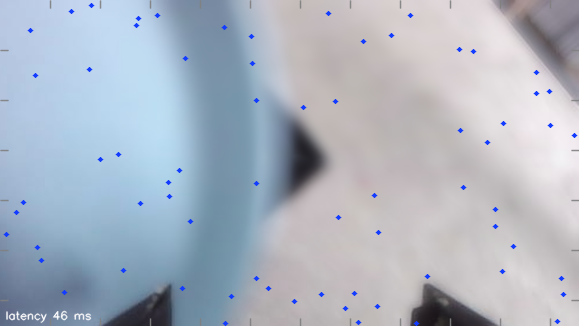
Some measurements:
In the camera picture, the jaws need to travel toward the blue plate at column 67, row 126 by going up.
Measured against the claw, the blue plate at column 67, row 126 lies left.
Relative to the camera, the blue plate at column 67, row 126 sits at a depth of 20.2 cm.
